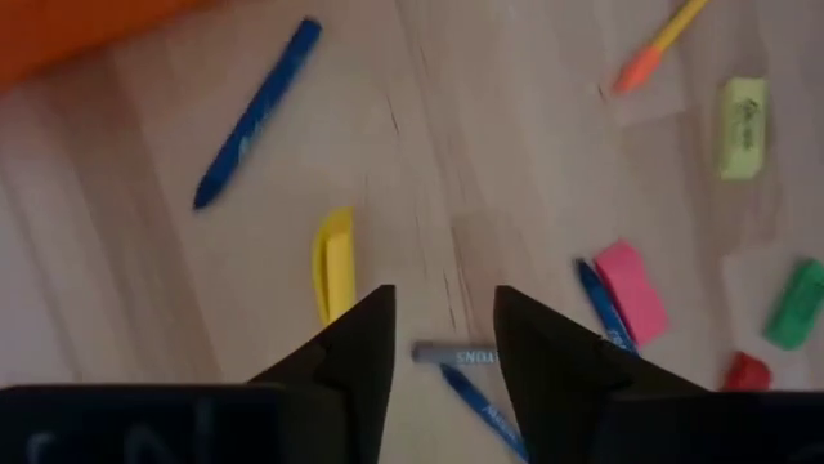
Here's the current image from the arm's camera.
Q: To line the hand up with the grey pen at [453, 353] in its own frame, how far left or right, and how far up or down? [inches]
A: Move the gripper 0.3 in to the right and 2.2 in down.
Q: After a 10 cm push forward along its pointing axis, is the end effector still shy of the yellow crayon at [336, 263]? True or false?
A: False.
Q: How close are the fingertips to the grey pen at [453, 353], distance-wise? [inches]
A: It's 3.3 in.
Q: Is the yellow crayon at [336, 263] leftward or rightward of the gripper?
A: I'd say left.
